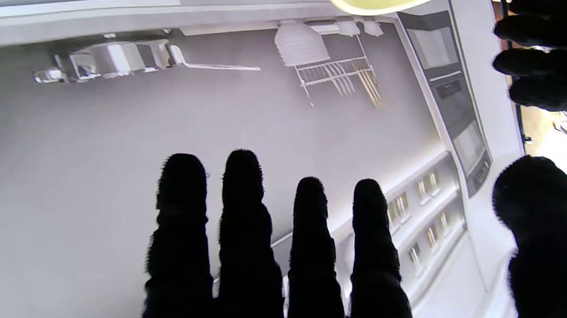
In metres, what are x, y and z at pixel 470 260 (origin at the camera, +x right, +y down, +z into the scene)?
(0.555, 0.303, 0.740)

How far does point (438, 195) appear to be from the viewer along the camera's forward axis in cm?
67.0

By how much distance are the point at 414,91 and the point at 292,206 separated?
49.2cm

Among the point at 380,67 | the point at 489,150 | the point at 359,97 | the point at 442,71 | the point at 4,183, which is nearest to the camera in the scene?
the point at 4,183

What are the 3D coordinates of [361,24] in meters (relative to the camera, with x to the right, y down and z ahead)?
(0.172, -0.298, 0.562)

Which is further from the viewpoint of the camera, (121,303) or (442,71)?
(442,71)

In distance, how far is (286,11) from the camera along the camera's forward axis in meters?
0.469

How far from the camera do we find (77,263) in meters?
0.294

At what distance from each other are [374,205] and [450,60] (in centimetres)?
100.5

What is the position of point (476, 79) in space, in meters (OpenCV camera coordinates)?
(0.765, -0.316, 0.984)

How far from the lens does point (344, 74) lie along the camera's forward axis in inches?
20.30

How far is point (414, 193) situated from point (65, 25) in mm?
688

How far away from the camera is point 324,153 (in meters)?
0.463

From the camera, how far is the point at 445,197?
693 millimetres

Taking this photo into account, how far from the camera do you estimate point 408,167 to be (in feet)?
1.984

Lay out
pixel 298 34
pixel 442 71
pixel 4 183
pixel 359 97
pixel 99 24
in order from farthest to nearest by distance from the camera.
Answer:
1. pixel 442 71
2. pixel 359 97
3. pixel 298 34
4. pixel 99 24
5. pixel 4 183

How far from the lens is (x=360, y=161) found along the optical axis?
0.510 m

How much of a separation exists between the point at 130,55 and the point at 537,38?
0.427 meters

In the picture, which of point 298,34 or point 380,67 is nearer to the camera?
point 298,34

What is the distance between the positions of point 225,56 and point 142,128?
0.540 feet

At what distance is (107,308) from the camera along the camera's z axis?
0.299 m

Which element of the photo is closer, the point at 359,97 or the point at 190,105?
the point at 190,105

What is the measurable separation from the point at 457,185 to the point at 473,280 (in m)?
0.286
